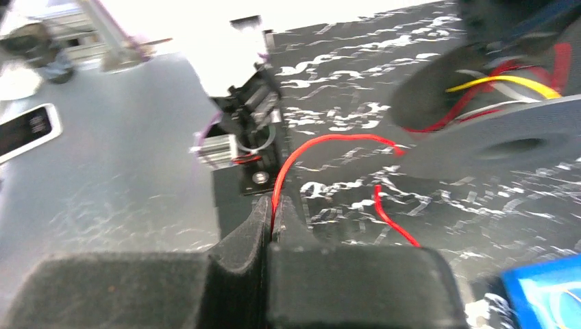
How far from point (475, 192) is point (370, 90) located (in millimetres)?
240

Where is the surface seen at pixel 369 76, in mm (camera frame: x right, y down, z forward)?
(146, -169, 550)

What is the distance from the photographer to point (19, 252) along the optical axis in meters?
0.448

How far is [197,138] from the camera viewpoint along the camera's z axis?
520 millimetres

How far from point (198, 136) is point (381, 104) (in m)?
0.325

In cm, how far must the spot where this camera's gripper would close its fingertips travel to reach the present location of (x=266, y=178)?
31.7

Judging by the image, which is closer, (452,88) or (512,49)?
(512,49)

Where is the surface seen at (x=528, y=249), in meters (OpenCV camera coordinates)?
(0.313, 0.107, 0.386)

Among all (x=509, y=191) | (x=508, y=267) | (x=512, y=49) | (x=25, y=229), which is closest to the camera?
(x=512, y=49)

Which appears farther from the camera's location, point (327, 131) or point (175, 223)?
point (327, 131)

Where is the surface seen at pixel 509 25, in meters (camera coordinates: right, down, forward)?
(0.124, -0.081, 0.166)

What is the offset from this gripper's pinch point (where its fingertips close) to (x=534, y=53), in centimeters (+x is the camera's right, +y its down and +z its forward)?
(18.4, -10.0, 6.3)

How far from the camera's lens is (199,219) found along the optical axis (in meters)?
0.447

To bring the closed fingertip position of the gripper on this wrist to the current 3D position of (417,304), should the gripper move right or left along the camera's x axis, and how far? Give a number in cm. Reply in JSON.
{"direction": "right", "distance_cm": 2.1}

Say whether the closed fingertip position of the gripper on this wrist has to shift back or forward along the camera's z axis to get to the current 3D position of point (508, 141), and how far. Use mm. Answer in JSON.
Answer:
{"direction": "forward", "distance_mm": 81}

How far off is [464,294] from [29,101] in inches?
33.02

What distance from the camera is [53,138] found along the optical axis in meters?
0.547

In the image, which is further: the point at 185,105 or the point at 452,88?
the point at 185,105

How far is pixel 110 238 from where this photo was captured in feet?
1.462

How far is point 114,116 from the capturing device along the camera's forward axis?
1.841 feet

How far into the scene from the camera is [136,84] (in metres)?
0.597

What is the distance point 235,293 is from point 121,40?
710mm

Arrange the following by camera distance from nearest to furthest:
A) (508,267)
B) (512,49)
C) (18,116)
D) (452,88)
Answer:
(512,49) < (452,88) < (508,267) < (18,116)

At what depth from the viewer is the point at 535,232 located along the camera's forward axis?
15.56 inches

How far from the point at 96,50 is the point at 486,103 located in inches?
29.45

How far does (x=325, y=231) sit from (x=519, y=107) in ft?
0.918

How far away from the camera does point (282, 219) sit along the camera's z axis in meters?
0.109
